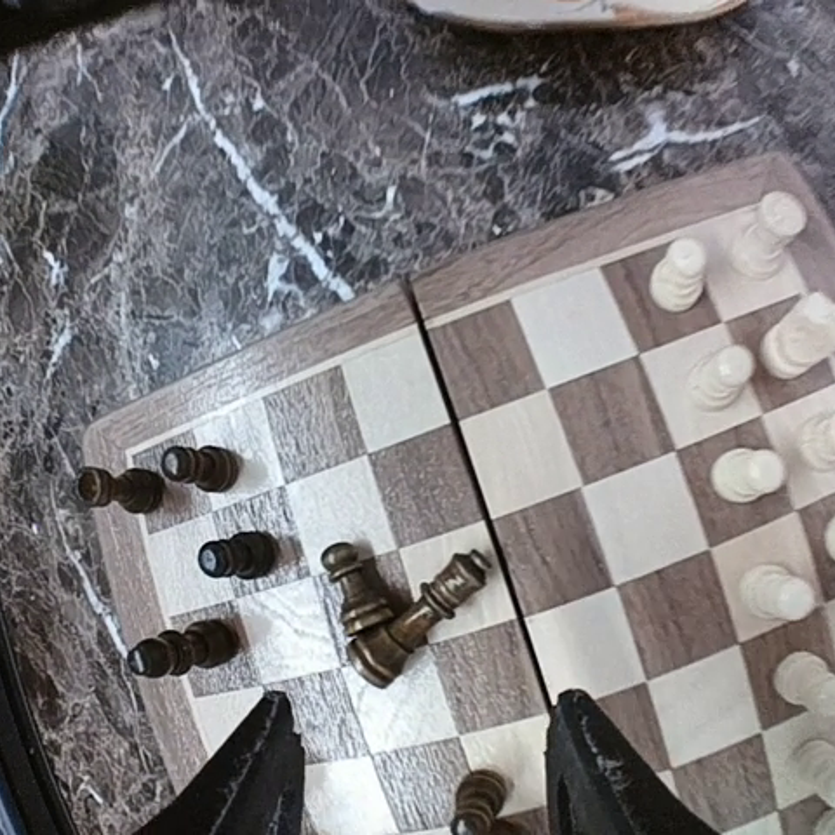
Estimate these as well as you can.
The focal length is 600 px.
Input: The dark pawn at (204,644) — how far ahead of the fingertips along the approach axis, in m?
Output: About 0.063 m.
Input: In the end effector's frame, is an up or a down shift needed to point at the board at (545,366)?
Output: Up.
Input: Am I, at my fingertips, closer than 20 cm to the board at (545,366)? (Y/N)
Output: Y
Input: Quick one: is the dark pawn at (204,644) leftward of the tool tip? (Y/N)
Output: Y
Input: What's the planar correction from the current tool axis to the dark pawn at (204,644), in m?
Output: 0.071 m left, then 0.053 m down.
